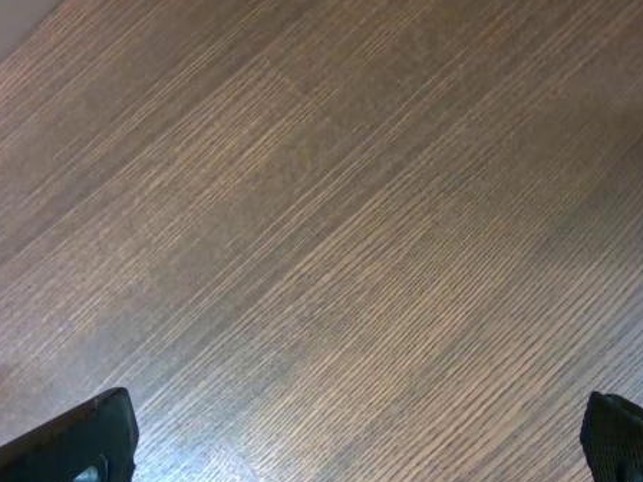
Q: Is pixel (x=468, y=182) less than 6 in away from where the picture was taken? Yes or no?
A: no
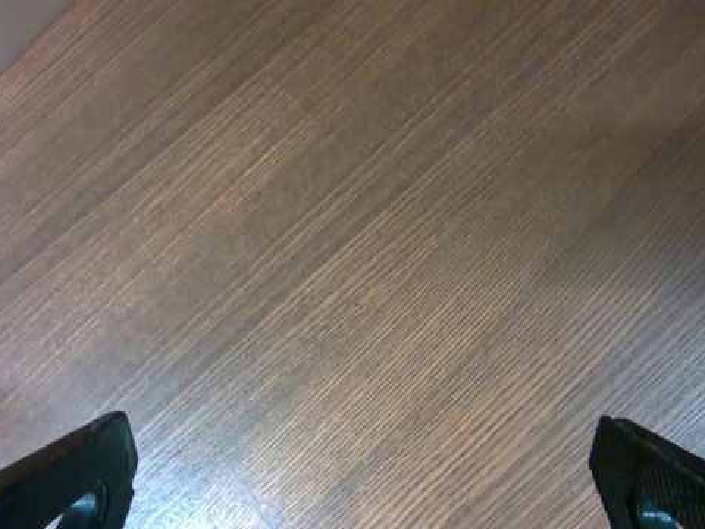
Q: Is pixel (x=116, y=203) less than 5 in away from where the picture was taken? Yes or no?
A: no
